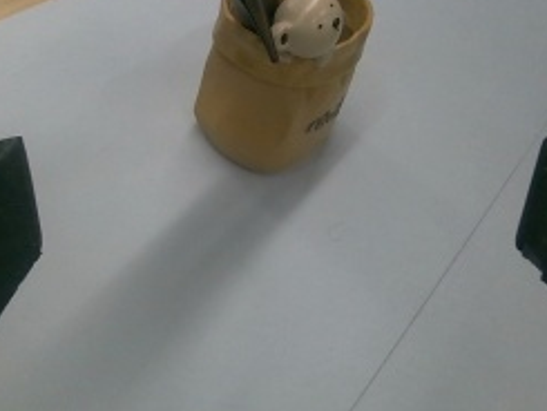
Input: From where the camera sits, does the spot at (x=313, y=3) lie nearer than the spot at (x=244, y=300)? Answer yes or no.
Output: yes
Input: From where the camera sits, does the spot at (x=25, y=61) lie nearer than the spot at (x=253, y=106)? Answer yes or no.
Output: no
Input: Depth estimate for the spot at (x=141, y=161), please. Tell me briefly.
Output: Close to 10.0 inches.
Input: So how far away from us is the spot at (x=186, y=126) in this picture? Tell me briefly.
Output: Close to 10.8 inches.
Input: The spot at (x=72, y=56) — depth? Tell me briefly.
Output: 11.4 inches.
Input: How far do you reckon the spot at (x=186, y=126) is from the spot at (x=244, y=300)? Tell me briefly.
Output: Approximately 4.3 inches.
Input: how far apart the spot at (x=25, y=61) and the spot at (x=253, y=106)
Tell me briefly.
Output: ~6.0 inches
